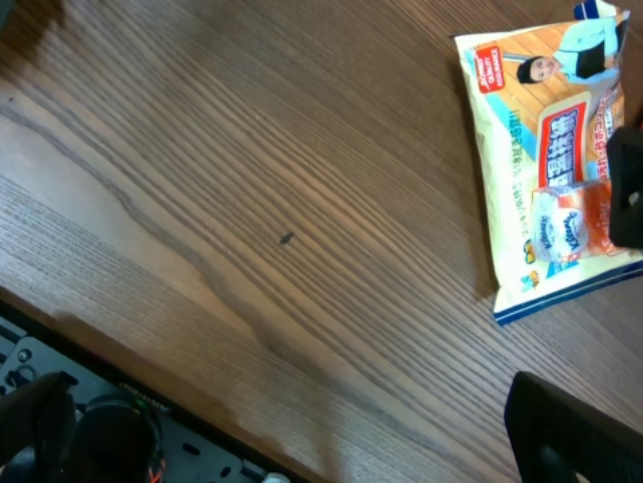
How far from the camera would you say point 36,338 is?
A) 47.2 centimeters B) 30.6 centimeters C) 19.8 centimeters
B
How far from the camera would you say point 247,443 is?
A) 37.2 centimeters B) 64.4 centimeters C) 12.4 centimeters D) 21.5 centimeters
A
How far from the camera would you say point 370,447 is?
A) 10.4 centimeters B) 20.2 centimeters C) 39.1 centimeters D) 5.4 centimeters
C
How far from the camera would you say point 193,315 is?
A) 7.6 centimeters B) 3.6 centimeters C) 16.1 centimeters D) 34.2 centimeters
D
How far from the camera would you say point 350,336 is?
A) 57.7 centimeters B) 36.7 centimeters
B
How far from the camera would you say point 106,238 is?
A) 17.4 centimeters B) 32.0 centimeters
B
